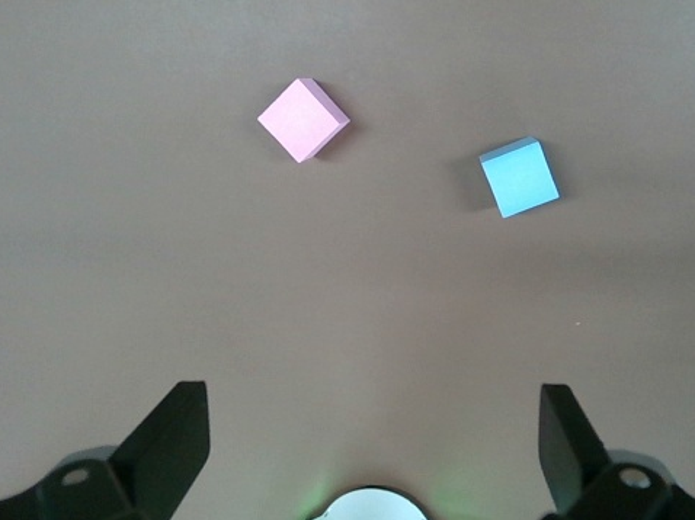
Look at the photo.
the pink block at (303, 118) horizontal side vs hand ... Left.
the blue block at (515, 169) sideways correction ... Right by 11.5cm.
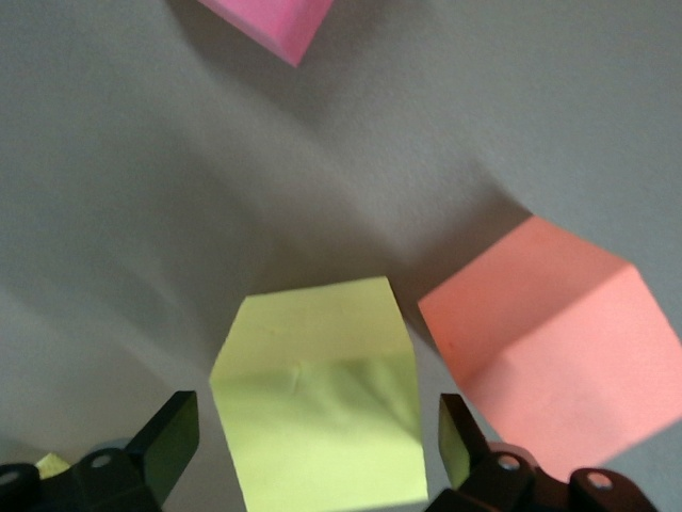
the pink block at (555, 338) horizontal side vs hand ... Right.
